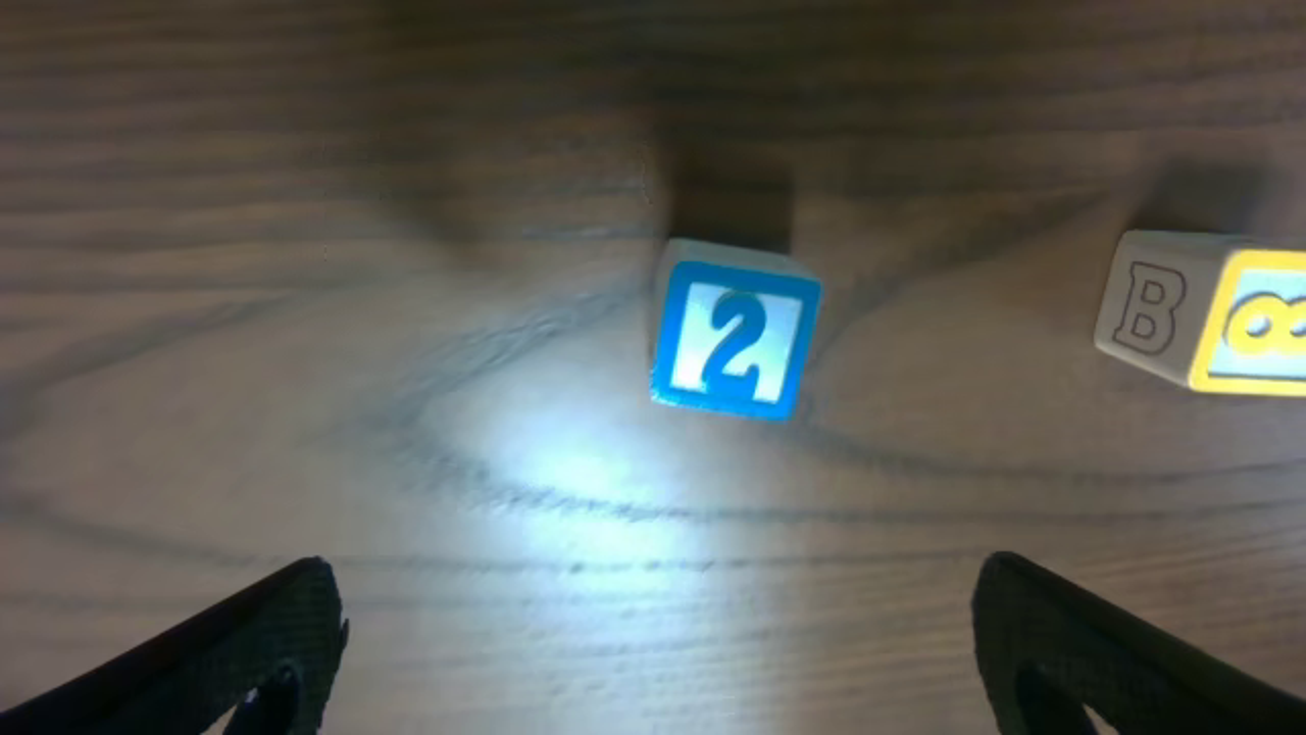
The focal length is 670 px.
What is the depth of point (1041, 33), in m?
0.143
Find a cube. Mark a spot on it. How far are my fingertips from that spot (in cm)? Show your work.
Where the fingertips would meet: at (645, 608), depth: about 9.5 cm
Cube: at (737, 292), depth: about 12.8 cm
Forward = object depth - fingertip depth = 12.8 - 9.5 = 3.3 cm
Right of the fingertips: about 1.8 cm
Down from the fingertips: about -4.9 cm
Total distance = sqrt(forward^2 + right^2 + down^2) = sqrt(3.3^2 + 1.8^2 + (-4.9)^2) = 6.2 cm
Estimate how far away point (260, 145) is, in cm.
14.7
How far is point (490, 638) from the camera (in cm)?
18.9
